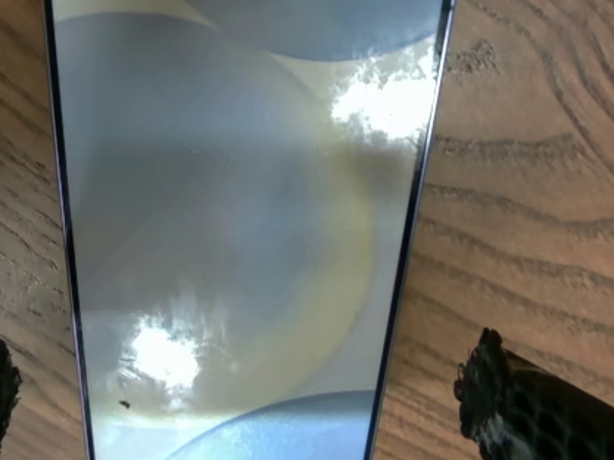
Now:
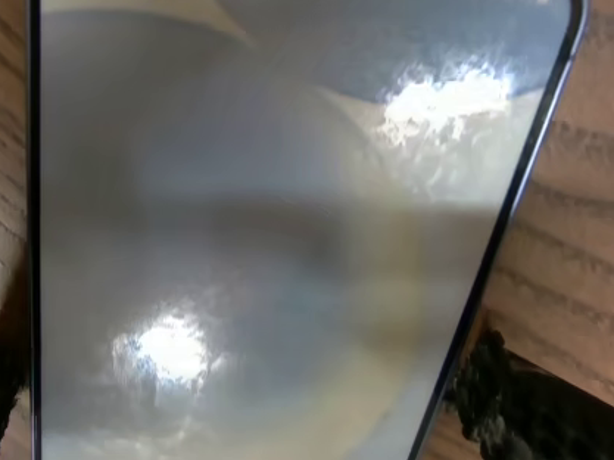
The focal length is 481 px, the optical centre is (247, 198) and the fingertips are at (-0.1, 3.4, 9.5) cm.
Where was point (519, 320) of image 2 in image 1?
[409, 284]
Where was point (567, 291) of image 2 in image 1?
[443, 259]
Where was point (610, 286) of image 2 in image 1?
[475, 254]
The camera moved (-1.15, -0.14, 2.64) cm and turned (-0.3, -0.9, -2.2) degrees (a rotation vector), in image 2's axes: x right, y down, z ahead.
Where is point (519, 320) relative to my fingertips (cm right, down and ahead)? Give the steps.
Match in image 1: (409, 284)
Lens distortion: small
Corrected for the turn = (409, 284) rotated by (0.3, 0.9, 2.2) degrees = (414, 288)
Shift in x = 414 - 519 = -105 px
Pixels from centre = 414 - 247 = 167 px
Depth = (focal length × move right - pixels from centre × move ahead) / shift = (481 × (-1.15) - 167 × 2.64) / (-105) = (-553.15 - 440.88) / (-105) = -994.03 / (-105) = 9.5 cm
Right of the camera = (x - centre x) × depth / focal length = (519 - 247) × 9.5 / 481 = 5.4 cm
Down from the camera = (y - centre y) × depth / focal length = (320 - 198) × 9.5 / 481 = 2.4 cm
Offset = (right, down, depth) - fingertips = (5.4, 2.4, 9.5) - (-0.1, 3.4, 9.5) = (5.5, -1.0, 0.0) cm
Between the fingers? no
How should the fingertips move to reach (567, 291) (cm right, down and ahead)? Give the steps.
Match in image 1: (443, 259)
Lens distortion: small
Corrected for the turn = (443, 259) rotated by (0.3, 0.9, 2.2) degrees = (449, 264)
Shift in x = 449 - 567 = -118 px
Pixels from centre = 449 - 247 = 202 px
Depth = (focal length × move right - pixels from centre × move ahead) / shift = (481 × (-1.15) - 202 × 2.64) / (-118) = (-553.15 - 533.28) / (-118) = -1086.43 / (-118) = 9.2 cm
Right of the camera = (x - centre x) × depth / focal length = (567 - 247) × 9.2 / 481 = 6.1 cm
Down from the camera = (y - centre y) × depth / focal length = (291 - 198) × 9.2 / 481 = 1.8 cm
Offset = (right, down, depth) - fingertips = (6.1, 1.8, 9.2) - (-0.1, 3.4, 9.5) = (6.2, -1.6, -0.3) cm
Between the fingers? no
